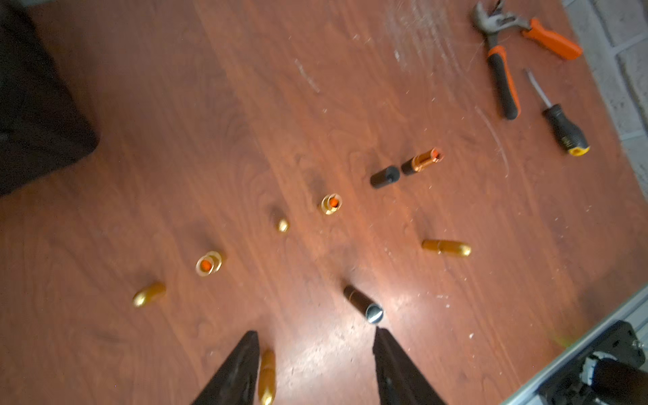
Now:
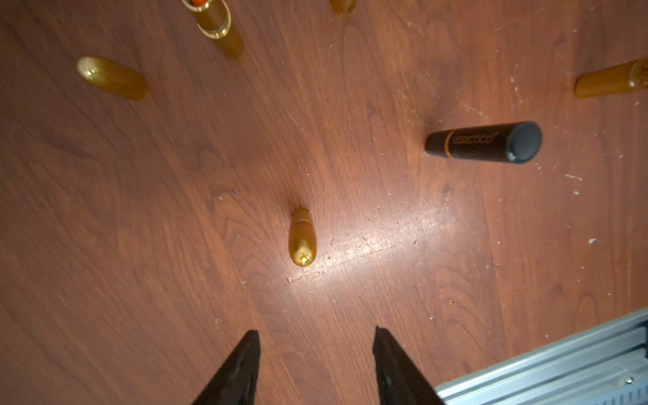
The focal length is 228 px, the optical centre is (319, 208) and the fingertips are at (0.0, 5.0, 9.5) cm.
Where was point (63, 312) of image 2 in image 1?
out of view
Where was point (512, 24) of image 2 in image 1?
[377, 222]
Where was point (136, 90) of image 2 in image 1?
[159, 295]
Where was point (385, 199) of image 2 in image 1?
[325, 333]
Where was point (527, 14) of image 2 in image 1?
[384, 217]
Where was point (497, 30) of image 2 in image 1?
[369, 226]
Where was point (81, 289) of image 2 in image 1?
out of view
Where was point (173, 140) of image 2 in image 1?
[181, 320]
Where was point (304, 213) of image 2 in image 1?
[269, 356]
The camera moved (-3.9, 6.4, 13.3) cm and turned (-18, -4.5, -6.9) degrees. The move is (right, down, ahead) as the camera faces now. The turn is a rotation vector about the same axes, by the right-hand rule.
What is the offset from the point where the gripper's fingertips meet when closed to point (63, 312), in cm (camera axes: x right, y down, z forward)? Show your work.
Match in image 1: out of view, so can't triangulate
Depth ≈ 20.5 cm
Right of the camera ≈ -23.1 cm
Down from the camera ≈ 8.8 cm
Offset = (right, down, depth) - fingertips = (-23.1, 8.8, 20.5) - (0.0, 5.0, 9.5) = (-23.1, 3.8, 11.0) cm
If I closed now, would that point be between the fingertips? no
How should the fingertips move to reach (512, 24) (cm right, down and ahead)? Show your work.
Match in image 1: (377, 222)
Lens distortion: small, but non-square pixels can throw off triangulation
Depth ≈ 17.7 cm
Right of the camera ≈ 15.1 cm
Down from the camera ≈ -13.4 cm
Offset = (right, down, depth) - fingertips = (15.1, -13.4, 17.7) - (0.0, 5.0, 9.5) = (15.1, -18.4, 8.2) cm
If I closed now, would that point be between the fingertips? no
